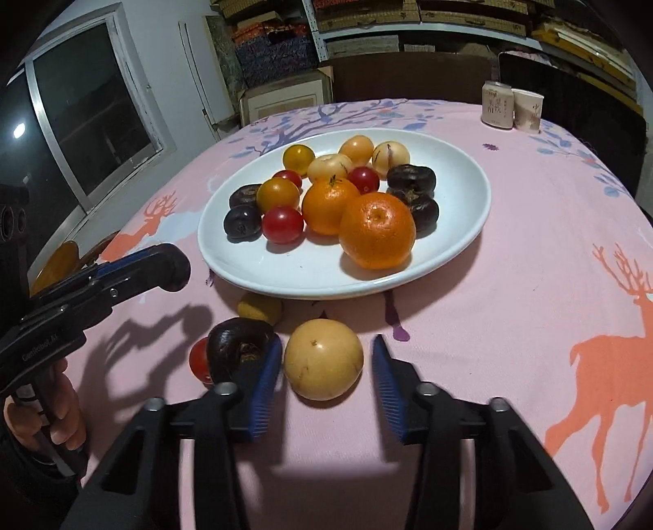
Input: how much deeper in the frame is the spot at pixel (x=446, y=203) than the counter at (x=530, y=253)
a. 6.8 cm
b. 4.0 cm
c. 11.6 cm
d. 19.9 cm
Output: b
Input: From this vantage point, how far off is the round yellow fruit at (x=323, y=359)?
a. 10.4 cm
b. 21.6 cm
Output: a
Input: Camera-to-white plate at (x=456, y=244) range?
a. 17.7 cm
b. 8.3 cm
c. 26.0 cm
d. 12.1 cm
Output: d
